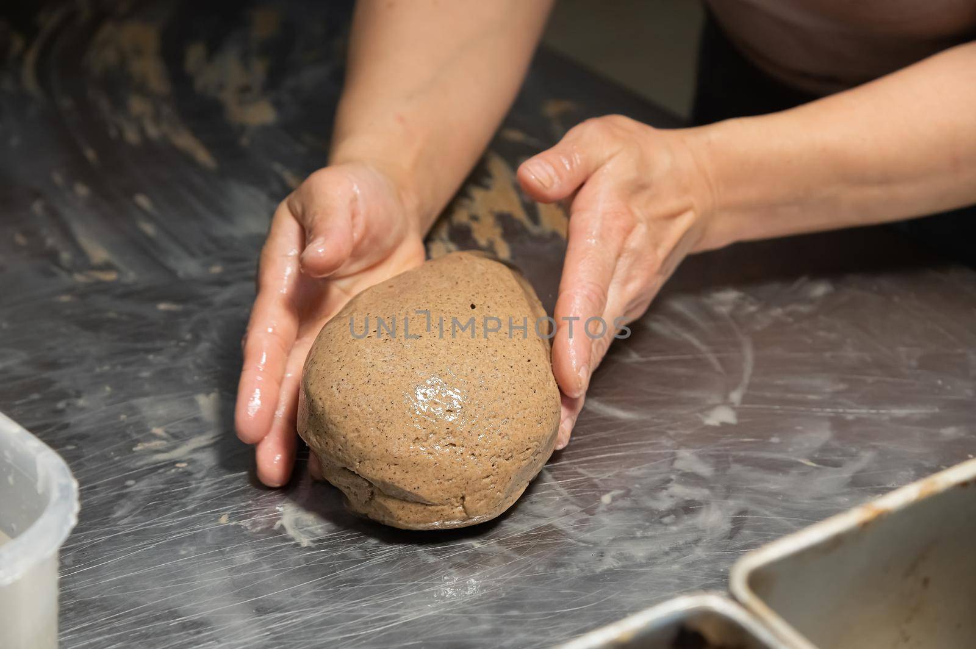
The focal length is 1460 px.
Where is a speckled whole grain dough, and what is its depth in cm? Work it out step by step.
Pixel: (432, 394)
Edges: (370, 517), (501, 263)
Span in the image = √((501 − 370)² + (517 − 263)²) = 286 px
True span ≈ 14.0 cm
Depth = focal length × true span / span in the image = 1460 × 14.0 / 286 = 71.5 cm
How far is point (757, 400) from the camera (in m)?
0.821
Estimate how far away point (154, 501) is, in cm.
74.0
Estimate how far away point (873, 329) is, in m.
0.886
